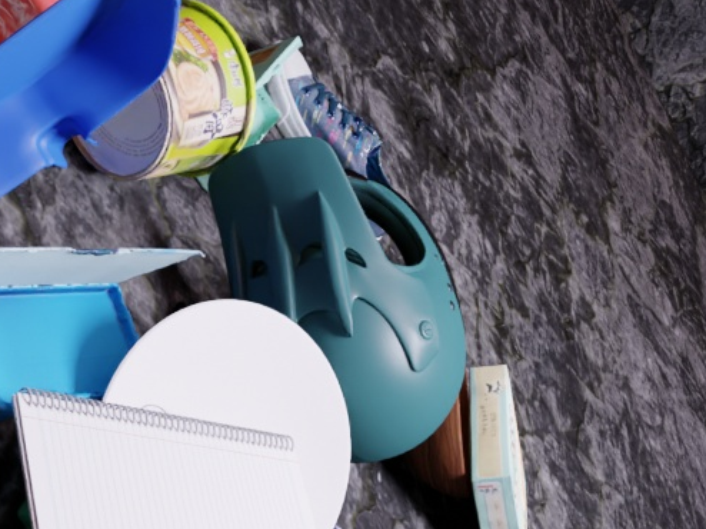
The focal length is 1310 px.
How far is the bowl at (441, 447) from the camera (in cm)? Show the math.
Endpoints: (462, 380), (466, 497)
True size ≈ 11.3 cm
Size in the image = √((466 - 462)² + (497 - 380)²) = 117 px
Depth = focal length × true size / size in the image = 1310 × 11.3 / 117 = 126.5 cm
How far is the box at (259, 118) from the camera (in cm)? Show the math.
Endpoints: (274, 46), (205, 190)
True size ≈ 15.0 cm
Size in the image = √((274 - 205)² + (190 - 46)²) = 160 px
Depth = focal length × true size / size in the image = 1310 × 15.0 / 160 = 122.8 cm
